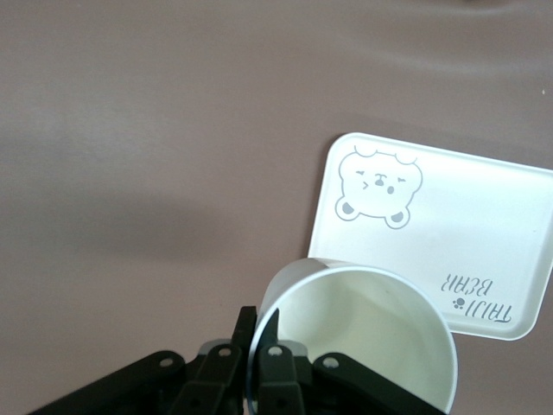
Estimate depth: the tray at pixel [449, 234]. Tell me briefly.
Answer:
41.3 cm or so.
Tell me the distance from the viewpoint to the point at [365, 137]. Tell me briefly.
Answer:
Approximately 38.8 cm.
what is distance of the point at [520, 333] to the camera
Tell me briefly.
Answer:
Somewhere near 43.5 cm.
Need depth of the point at [187, 357] from the camera. Tell me briefly.
Answer:
About 42.4 cm.
Given the point at [187, 169] and the point at [294, 264], return the one closer to the camera. Tell me briefly.
Answer:
The point at [294, 264] is nearer the lens.
Give the depth of the point at [321, 132] relative to the camera. Tell me briefly.
Answer:
39.1 cm or so.
What is the true 3D distance from the tray at pixel [449, 234] to the point at [321, 132]? Tell me briefly.
Answer:
About 20.3 cm apart.
